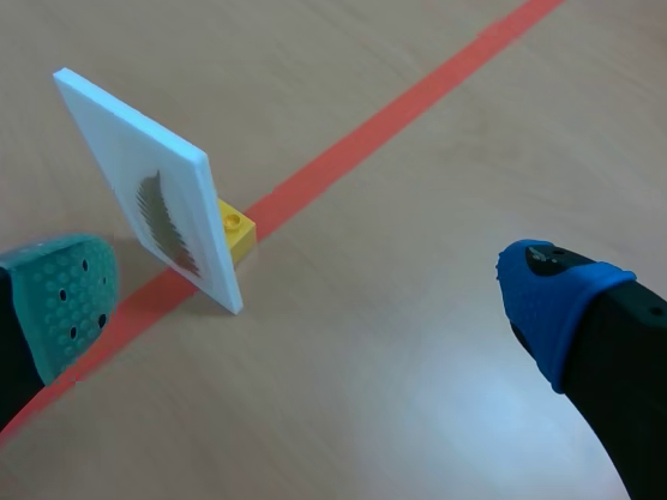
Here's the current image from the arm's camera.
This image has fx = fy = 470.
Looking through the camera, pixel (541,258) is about 9.4 centimetres away.
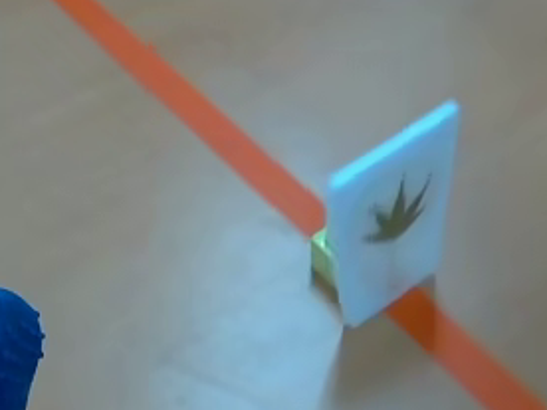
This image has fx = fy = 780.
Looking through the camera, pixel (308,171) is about 37.6 centimetres away.
